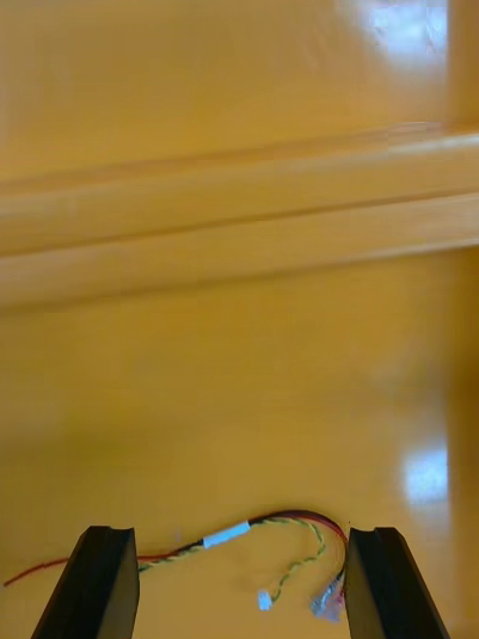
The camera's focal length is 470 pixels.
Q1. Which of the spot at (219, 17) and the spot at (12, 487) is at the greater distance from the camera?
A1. the spot at (12, 487)

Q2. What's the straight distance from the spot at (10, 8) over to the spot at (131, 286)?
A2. 0.117m

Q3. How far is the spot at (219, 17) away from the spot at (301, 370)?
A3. 0.143m

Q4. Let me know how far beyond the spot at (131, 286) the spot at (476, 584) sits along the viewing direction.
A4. 0.126m

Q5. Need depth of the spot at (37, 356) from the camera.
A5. 0.202m

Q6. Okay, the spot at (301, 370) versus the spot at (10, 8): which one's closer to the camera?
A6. the spot at (10, 8)

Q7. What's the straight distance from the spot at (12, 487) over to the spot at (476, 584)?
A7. 0.246m

